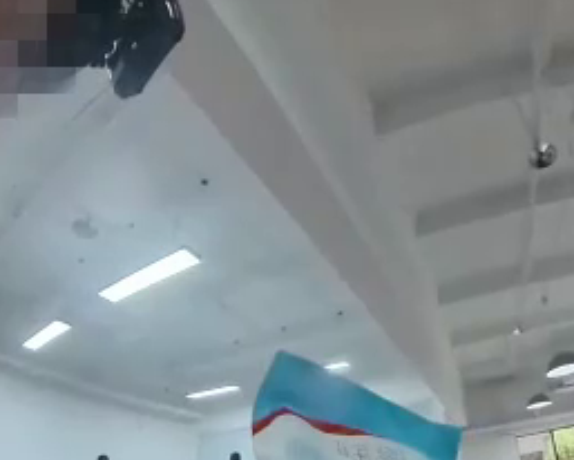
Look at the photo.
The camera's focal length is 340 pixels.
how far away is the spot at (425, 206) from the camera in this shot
362.0cm
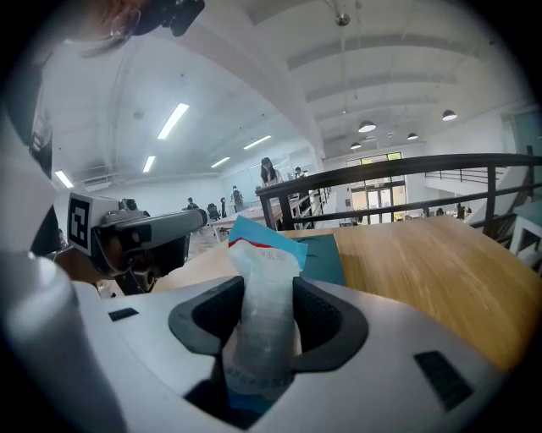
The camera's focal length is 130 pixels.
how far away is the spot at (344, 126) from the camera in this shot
501.3cm
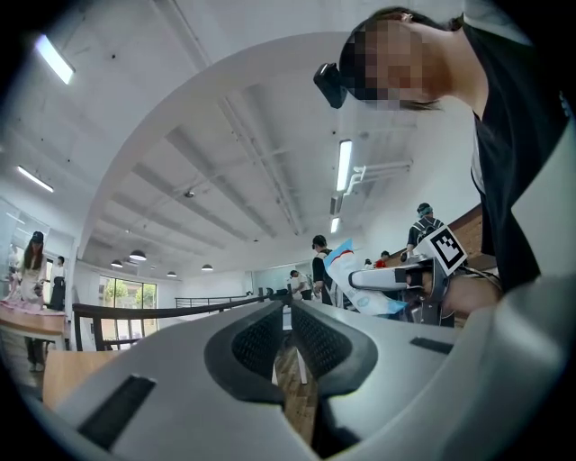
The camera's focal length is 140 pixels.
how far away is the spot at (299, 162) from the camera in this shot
285.2cm
